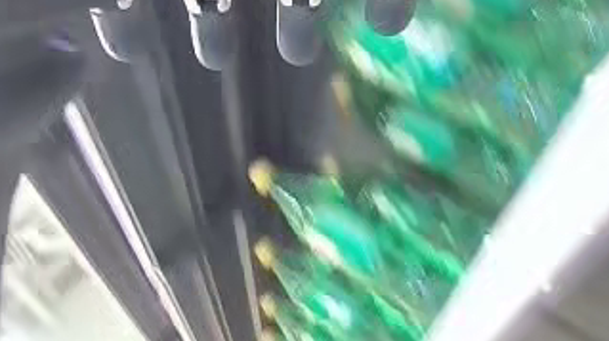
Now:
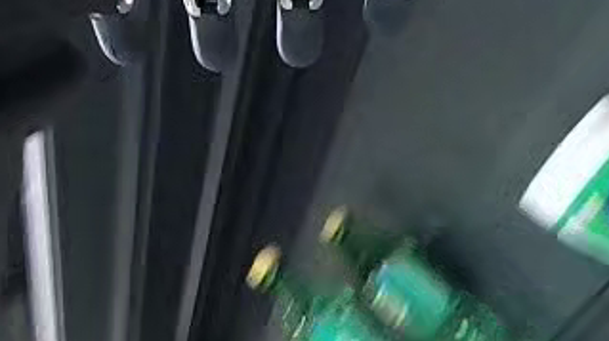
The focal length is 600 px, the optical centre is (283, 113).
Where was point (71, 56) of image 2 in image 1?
on the gripper
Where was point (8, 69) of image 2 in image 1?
on the gripper
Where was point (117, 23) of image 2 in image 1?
on the gripper
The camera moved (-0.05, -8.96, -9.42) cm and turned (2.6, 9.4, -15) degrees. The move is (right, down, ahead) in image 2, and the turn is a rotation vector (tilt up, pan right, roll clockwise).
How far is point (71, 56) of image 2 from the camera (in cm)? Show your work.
Match in image 1: it moves with the camera, so can't triangulate
Estimated depth ≈ 6.8 cm
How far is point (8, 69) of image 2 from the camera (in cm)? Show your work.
Match in image 1: it moves with the camera, so can't triangulate
Estimated depth ≈ 6.1 cm
